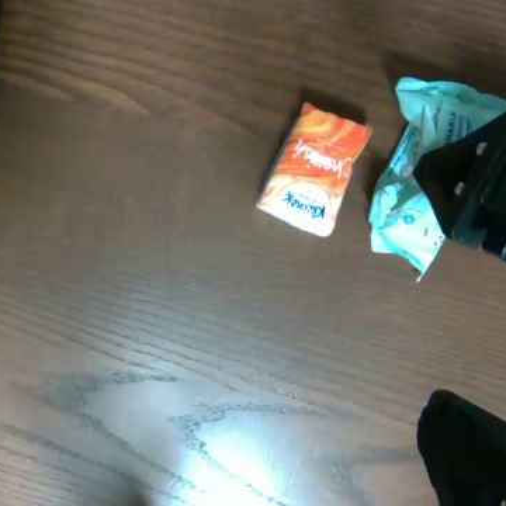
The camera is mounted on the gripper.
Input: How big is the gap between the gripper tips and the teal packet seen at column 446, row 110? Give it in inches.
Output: 10.2 inches
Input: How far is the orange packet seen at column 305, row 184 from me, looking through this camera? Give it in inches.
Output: 11.3 inches
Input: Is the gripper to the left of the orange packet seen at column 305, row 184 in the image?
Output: yes
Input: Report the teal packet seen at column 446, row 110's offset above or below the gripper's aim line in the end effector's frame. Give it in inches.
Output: up: 1.2 inches
